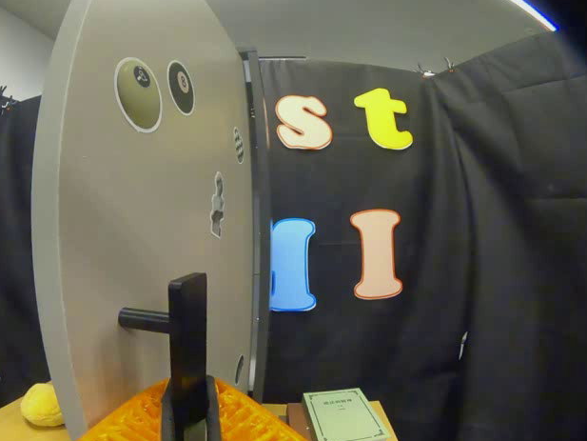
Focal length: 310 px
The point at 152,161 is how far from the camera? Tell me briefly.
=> Around 0.123 meters.
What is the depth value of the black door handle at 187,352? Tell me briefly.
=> Close to 0.099 meters.
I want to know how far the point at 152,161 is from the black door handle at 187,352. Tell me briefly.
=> About 0.094 meters.
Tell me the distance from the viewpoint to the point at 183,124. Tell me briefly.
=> The camera is 0.153 meters from the point at 183,124.
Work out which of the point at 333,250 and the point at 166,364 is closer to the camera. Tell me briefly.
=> That would be the point at 166,364.
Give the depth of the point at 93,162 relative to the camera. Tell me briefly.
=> Approximately 0.087 meters.
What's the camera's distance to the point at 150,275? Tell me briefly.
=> That's 0.118 meters.
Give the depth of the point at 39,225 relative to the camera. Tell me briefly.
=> The camera is 0.070 meters from the point at 39,225.
